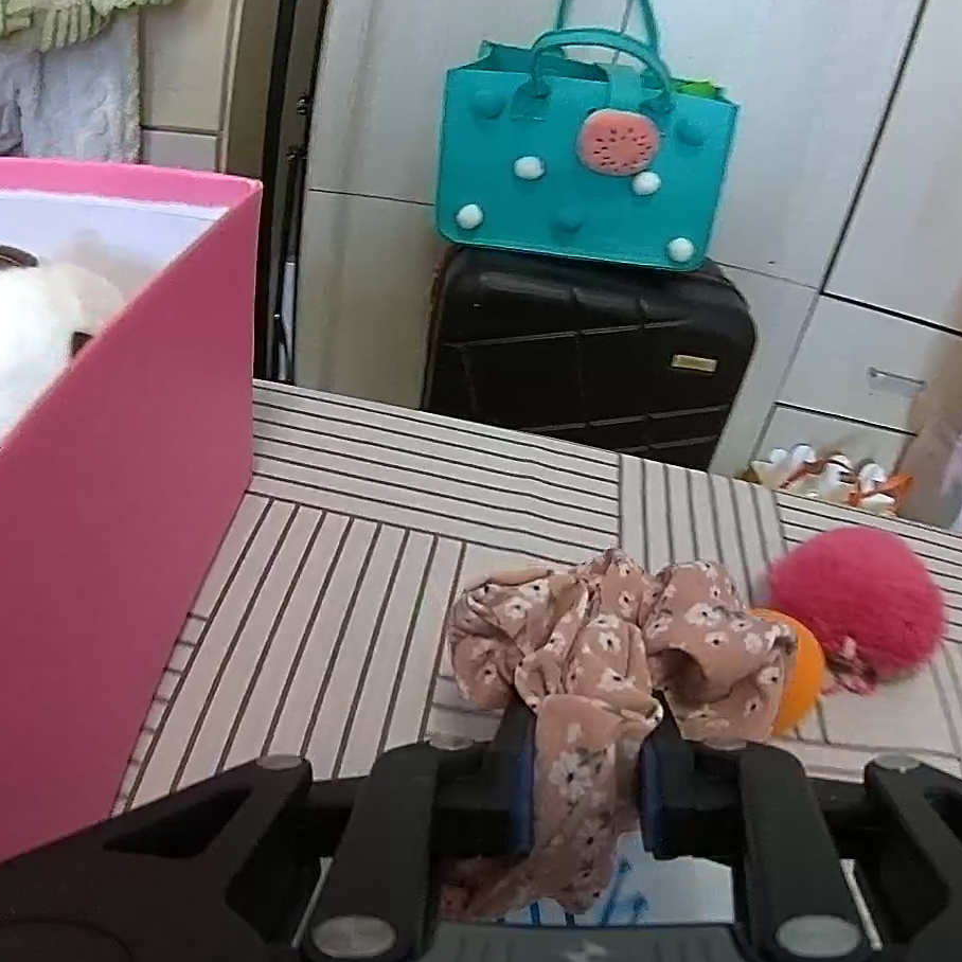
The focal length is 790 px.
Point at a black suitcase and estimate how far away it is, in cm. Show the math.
Location: (631, 360)
Opposite edges: (433, 307), (742, 374)
Size in the image = √((742 − 433)² + (374 − 307)²) = 316 px
Real size ≈ 35.0 cm
Distance from the camera = focal length × real size ÷ size in the image = 790 × 35.0 ÷ 316 = 87.5 cm
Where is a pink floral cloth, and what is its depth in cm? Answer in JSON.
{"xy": [585, 642], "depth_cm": 14.4}
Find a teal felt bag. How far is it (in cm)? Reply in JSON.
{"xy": [562, 155], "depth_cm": 74.1}
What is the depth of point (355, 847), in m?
0.075
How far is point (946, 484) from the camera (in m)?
1.120
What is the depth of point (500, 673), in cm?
14.7
